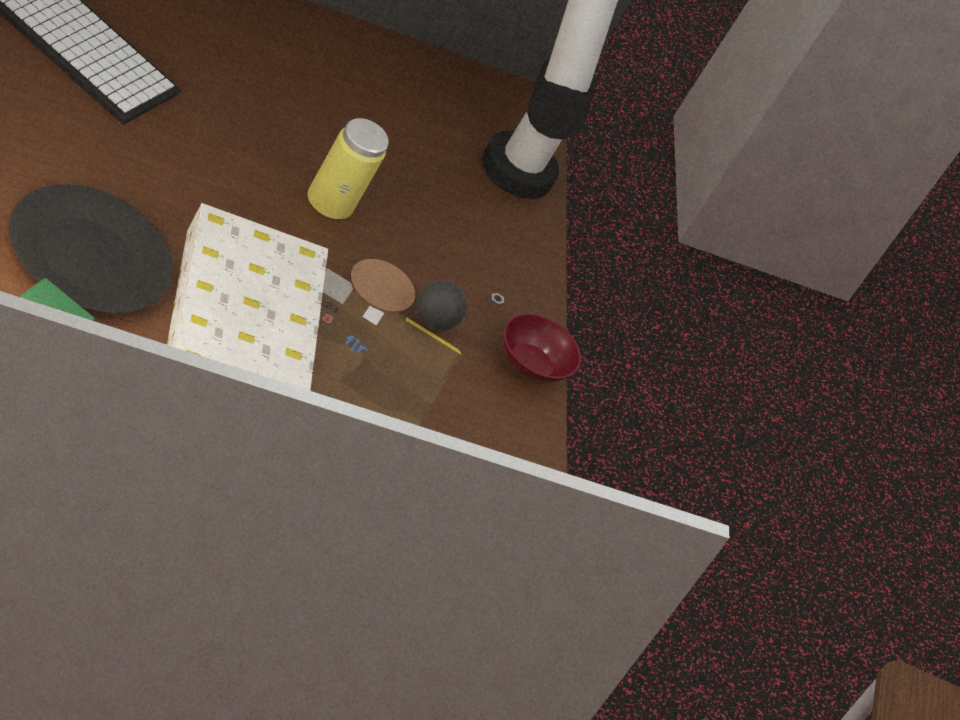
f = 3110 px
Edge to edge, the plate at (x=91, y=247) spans 23 cm.
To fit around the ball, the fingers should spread 7 cm.
